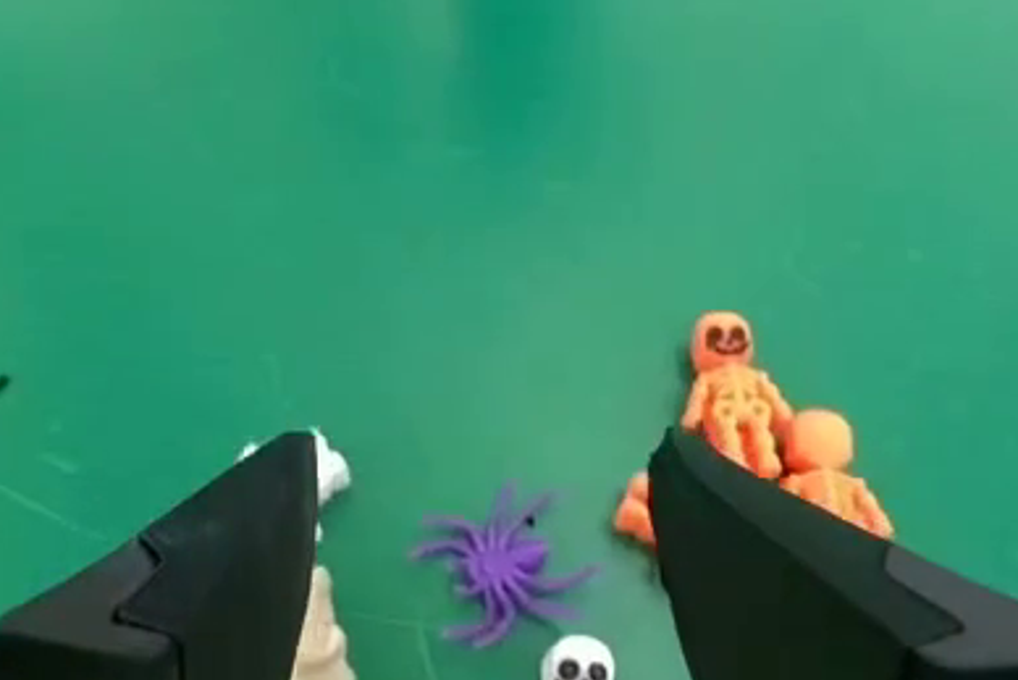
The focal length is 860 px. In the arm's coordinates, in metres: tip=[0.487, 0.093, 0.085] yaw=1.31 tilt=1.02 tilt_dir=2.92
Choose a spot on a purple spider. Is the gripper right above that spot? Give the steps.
Purple spider: pixel (486, 557)
Spot straight below the gripper: (486, 632)
Offset right in the picture ≈ 0.001 m
Offset up in the picture ≈ 0.014 m
Picture right, in the arm's axes = (cos(yaw), sin(yaw)) = (cos(1.31), sin(1.31)) = (0.258, 0.966)
Picture up, in the arm's axes = (-sin(yaw), cos(yaw)) = (-0.966, 0.258)
Move = offset right · picture right + offset up · picture up = 0.001 · (0.258, 0.966) + 0.014 · (-0.966, 0.258) = (-0.013, 0.005) m
New position = tip + move = (0.487, 0.093) + (-0.013, 0.005) = (0.474, 0.098) m
Length of the move = √((-0.013)² + 0.005²) = 0.014 m
Lined up (within 0.02 m)? 0.014 < 0.02, so yes
